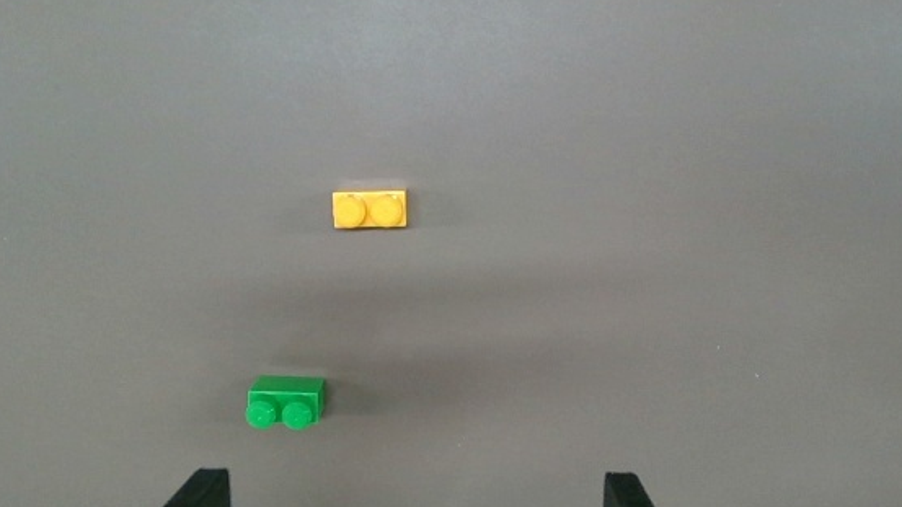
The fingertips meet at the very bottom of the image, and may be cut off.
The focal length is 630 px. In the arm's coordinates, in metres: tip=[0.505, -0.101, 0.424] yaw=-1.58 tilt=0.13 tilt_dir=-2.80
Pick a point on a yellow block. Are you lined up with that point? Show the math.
Yellow block: pixel (354, 207)
Where the gripper would land: (427, 215)
Gap right in the picture ≈ -0.061 m
Gap up in the picture ≈ 0.015 m
Picture right, in the arm's axes = (cos(yaw), sin(yaw)) = (cos(-1.58), sin(-1.58)) = (-0.009, -1.000)
Picture up, in the arm's axes = (-sin(yaw), cos(yaw)) = (1.000, -0.009)
Move = gap right * picture right + gap up * picture up = -0.061 * (-0.009, -1.000) + 0.015 * (1.000, -0.009) = (0.016, 0.061) m
New position = tip + move = (0.505, -0.101) + (0.016, 0.061) = (0.521, -0.040) m
Distance to move = sqrt(0.016^2 + 0.061^2) = 0.063 m
Lined up (within 0.02 m)? 0.063 >= 0.02, so no
